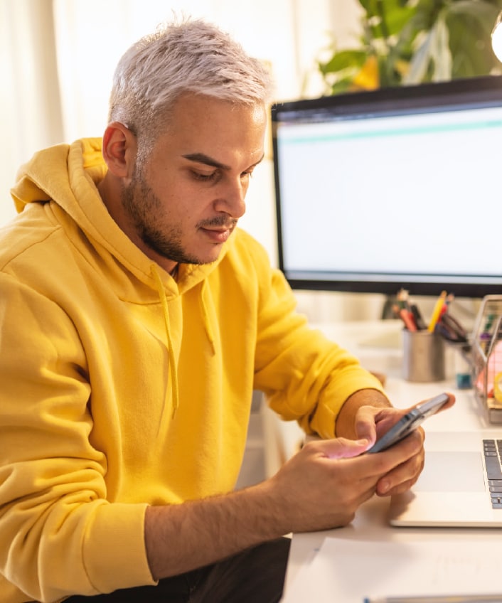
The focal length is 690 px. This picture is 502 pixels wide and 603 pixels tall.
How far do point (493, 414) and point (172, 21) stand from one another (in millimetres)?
656

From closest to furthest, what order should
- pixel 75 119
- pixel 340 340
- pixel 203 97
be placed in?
1. pixel 203 97
2. pixel 340 340
3. pixel 75 119

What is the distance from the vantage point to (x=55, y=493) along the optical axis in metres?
0.64

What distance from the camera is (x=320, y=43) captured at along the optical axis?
1.81m

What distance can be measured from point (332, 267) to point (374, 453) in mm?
649

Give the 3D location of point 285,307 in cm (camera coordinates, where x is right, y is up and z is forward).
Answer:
(5, -1, 104)

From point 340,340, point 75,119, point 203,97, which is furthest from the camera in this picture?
point 75,119

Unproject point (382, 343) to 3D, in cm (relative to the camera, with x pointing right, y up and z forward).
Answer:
(26, -8, 137)

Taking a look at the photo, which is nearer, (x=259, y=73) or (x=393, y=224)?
(x=259, y=73)

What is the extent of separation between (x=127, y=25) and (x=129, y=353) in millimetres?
1144

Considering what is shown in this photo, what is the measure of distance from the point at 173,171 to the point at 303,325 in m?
0.36

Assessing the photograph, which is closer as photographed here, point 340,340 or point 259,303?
point 259,303

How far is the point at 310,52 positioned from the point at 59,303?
132 cm

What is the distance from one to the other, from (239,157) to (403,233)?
51 cm

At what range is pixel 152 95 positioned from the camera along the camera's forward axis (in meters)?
0.79

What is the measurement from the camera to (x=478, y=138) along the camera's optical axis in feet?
3.63

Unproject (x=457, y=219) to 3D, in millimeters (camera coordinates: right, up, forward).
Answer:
(350, 139, 1164)

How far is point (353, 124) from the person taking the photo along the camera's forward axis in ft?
3.95

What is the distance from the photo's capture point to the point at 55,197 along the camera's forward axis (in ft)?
2.64

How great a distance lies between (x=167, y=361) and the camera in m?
0.84

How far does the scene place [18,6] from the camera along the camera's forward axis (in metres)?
1.59

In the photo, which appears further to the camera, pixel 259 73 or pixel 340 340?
pixel 340 340

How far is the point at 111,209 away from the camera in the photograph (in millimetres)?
881
